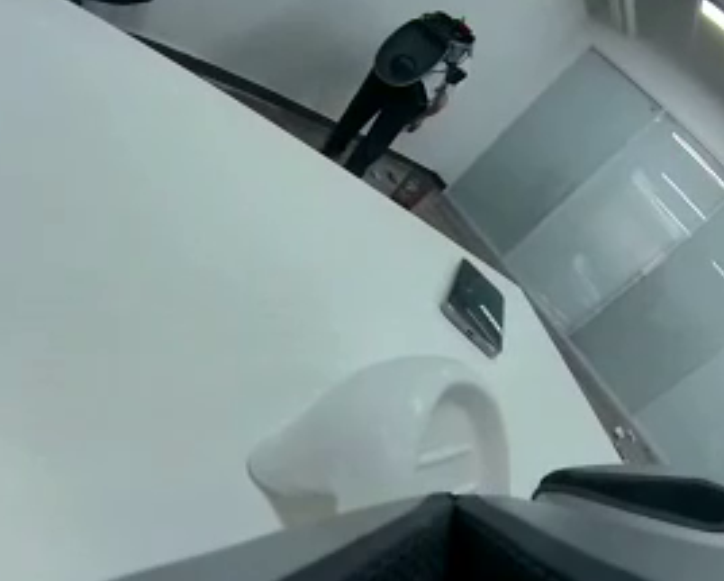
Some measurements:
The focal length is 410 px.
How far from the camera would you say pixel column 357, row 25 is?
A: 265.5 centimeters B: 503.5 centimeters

A: 265.5 centimeters

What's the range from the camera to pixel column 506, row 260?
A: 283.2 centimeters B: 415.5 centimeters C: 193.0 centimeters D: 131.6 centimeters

B: 415.5 centimeters

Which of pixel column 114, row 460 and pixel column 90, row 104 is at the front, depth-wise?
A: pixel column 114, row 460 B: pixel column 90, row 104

A: pixel column 114, row 460

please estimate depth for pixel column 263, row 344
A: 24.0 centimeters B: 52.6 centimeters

A: 24.0 centimeters

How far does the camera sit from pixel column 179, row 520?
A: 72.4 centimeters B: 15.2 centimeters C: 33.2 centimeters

B: 15.2 centimeters

